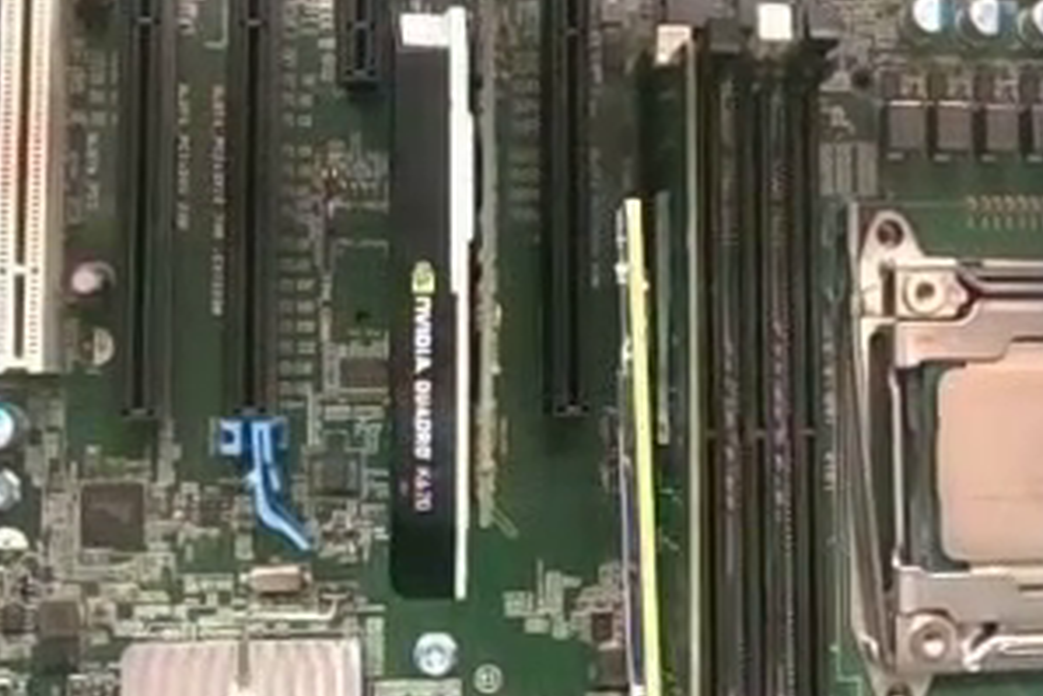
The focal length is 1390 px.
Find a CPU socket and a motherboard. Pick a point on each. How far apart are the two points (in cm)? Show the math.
CPU socket: at (1027, 508), depth: about 28.0 cm
Motherboard: at (278, 89), depth: about 27.0 cm
Difference in the image plane: about 17.1 cm
Depth difference = 28.0 - 27.0 = 1.0 cm
Distance = sqrt(difference in the image plane^2 + depth difference^2) = sqrt(17.1^2 + 1.0^2) = 17.1 cm
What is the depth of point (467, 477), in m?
0.211
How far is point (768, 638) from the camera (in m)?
0.275
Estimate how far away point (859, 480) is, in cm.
27.9
